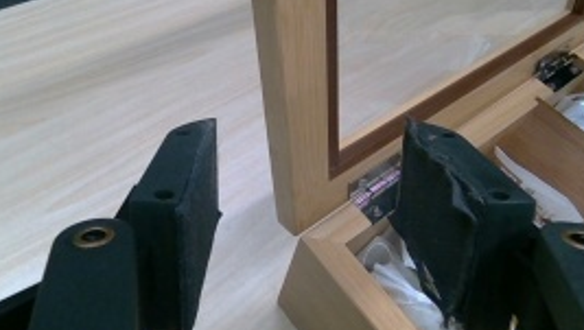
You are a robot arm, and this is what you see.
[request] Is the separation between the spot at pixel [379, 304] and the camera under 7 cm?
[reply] no
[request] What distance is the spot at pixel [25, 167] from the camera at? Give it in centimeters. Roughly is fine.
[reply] about 26 cm
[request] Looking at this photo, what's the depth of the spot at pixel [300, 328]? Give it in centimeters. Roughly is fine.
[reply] about 23 cm
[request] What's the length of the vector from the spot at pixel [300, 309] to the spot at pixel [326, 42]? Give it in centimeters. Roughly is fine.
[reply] about 13 cm
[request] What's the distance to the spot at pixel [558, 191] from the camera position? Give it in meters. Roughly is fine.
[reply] about 0.24 m
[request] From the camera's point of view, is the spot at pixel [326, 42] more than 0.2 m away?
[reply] no
